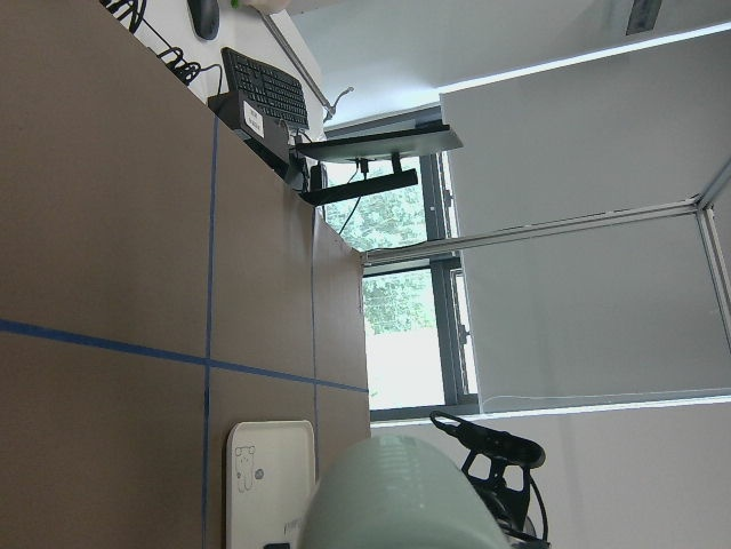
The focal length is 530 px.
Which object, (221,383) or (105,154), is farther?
(221,383)

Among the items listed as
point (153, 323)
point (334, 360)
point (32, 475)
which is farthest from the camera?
point (334, 360)

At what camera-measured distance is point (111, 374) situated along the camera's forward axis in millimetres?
562

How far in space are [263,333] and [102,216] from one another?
38.1 centimetres

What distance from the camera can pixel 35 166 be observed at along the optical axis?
0.505m

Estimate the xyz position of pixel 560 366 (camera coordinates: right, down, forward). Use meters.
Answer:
(0.871, 0.402, 2.374)

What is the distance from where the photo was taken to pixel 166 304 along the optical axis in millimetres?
666

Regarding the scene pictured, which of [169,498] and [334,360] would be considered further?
[334,360]

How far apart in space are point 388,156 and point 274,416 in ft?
2.159

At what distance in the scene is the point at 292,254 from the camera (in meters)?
1.078

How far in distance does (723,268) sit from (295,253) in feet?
3.375

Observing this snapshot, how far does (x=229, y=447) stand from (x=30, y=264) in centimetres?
38.4

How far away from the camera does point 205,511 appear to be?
68.7 cm

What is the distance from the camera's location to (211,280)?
774 mm

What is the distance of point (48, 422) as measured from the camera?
1.579ft

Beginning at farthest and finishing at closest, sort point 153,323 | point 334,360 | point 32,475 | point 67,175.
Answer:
point 334,360, point 153,323, point 67,175, point 32,475

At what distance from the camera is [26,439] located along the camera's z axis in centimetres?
45.8

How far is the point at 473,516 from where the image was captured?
0.413ft

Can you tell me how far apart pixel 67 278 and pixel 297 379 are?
0.558 meters

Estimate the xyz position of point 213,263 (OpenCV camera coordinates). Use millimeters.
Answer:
(-225, -19, 784)

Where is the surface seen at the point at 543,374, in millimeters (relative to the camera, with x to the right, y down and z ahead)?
(800, 441, 2391)

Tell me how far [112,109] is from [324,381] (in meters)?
0.718

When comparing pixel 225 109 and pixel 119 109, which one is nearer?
pixel 119 109
